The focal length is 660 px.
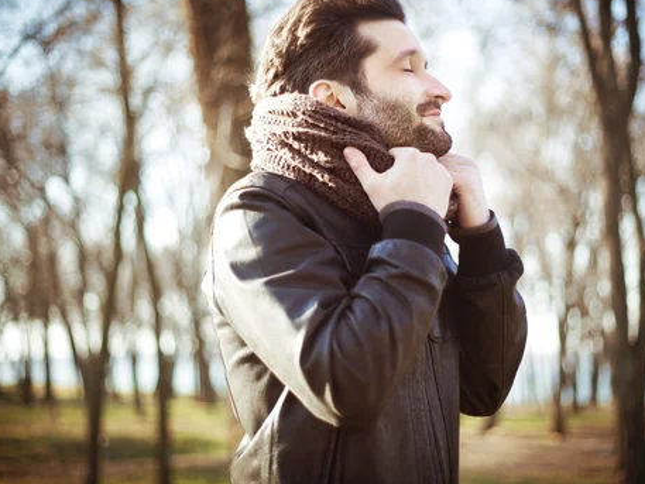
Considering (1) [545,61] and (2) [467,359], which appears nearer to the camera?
(2) [467,359]

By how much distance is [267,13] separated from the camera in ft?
28.9

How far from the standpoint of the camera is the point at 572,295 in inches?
953

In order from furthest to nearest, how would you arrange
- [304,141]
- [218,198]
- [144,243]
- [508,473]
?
1. [508,473]
2. [144,243]
3. [218,198]
4. [304,141]

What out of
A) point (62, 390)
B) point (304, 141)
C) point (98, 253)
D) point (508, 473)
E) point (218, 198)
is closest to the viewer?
point (304, 141)

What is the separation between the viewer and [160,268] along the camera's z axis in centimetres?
4184

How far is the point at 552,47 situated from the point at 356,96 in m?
14.4

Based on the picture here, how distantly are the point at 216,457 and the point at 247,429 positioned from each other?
1828 cm

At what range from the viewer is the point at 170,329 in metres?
43.2

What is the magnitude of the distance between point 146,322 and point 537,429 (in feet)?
96.0

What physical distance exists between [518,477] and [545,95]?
38.6ft

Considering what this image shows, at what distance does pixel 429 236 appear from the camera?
1.49 m

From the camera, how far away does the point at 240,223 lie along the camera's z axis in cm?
157

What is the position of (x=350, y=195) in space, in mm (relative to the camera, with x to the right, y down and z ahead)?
(72, -118, 1656)

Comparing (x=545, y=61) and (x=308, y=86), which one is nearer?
(x=308, y=86)

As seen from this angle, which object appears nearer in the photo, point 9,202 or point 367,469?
point 367,469

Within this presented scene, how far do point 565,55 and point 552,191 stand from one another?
12.8 meters

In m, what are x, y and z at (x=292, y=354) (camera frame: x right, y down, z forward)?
(-0.06, 0.23, 1.36)

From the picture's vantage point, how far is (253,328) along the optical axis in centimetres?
146

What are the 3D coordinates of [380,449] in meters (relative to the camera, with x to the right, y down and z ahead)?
(0.13, 0.48, 1.51)

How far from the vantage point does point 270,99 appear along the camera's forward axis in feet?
6.10

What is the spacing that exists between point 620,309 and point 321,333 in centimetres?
692

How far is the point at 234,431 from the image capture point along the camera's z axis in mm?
6707
